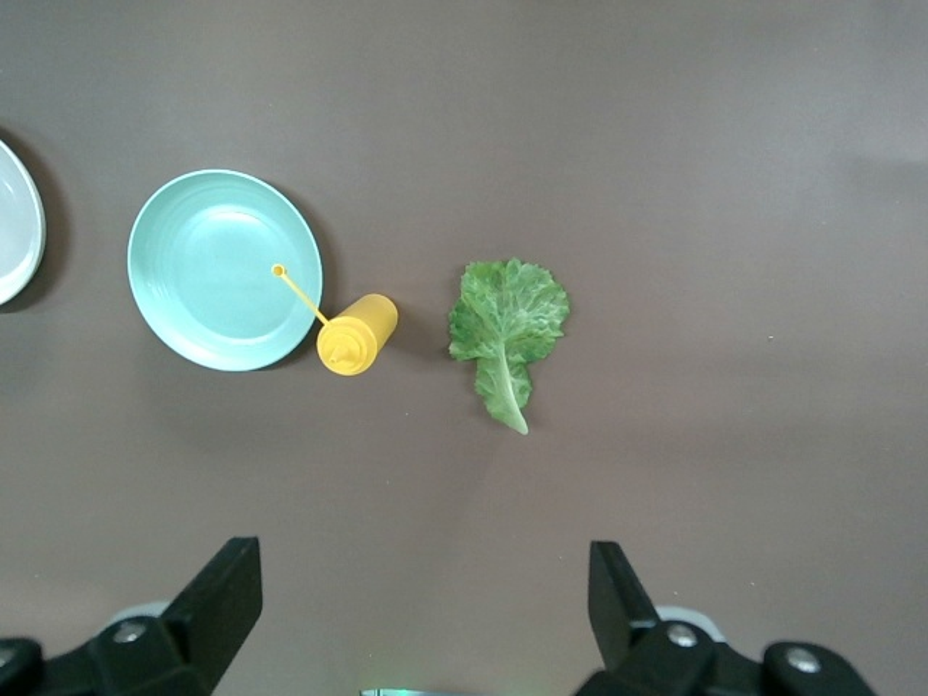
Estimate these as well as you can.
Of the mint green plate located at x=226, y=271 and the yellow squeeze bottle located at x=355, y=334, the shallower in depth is the yellow squeeze bottle.
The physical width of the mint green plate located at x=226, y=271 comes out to 19.8cm.
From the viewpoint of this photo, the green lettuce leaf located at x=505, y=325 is 55.2cm away.
